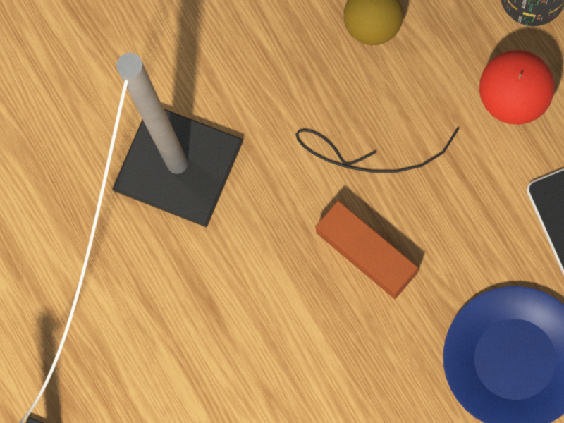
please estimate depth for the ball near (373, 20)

approx. 1.94 metres

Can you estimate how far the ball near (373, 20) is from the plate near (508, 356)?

approx. 0.40 metres

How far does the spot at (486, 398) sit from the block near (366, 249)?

approx. 0.21 metres

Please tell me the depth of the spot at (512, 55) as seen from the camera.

approx. 1.92 metres

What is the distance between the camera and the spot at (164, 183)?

approx. 1.96 metres

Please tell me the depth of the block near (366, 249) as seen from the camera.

approx. 1.91 metres

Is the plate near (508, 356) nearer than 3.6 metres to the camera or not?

yep

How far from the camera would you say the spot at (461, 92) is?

approx. 1.98 metres

